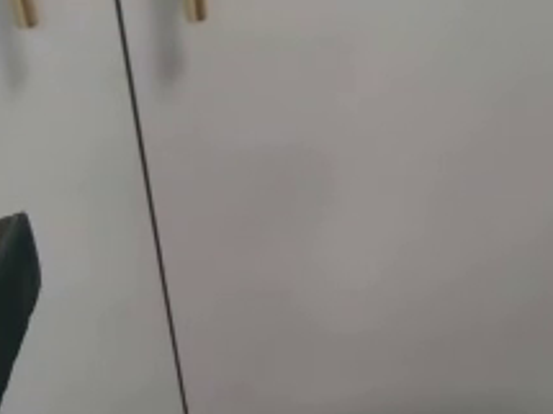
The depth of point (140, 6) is 37.1cm.
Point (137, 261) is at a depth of 45.5cm.
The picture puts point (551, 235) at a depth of 47.4cm.
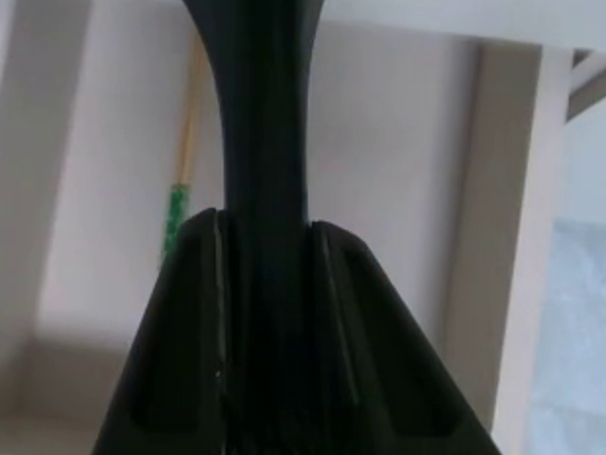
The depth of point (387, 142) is 50.5cm.
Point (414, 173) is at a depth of 50.6cm.
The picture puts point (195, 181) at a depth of 50.1cm.
